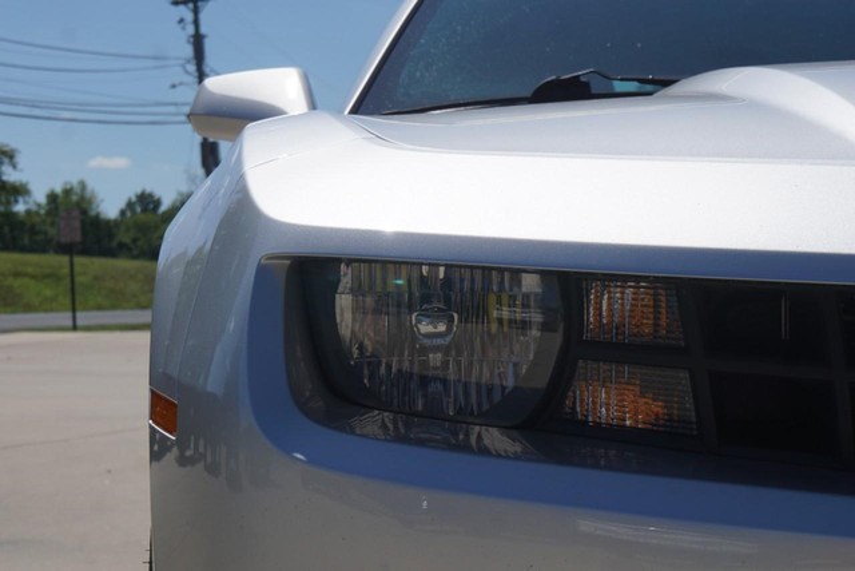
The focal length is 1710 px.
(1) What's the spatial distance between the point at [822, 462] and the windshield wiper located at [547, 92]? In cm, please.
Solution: approx. 114.0cm
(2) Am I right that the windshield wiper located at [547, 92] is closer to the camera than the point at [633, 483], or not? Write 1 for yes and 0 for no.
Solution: 0
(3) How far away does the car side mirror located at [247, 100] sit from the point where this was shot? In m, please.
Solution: approx. 3.405m
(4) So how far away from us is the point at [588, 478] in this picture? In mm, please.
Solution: approx. 2062mm
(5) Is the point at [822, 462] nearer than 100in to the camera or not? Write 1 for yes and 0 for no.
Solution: 1
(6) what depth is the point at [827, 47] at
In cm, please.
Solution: approx. 331.7cm
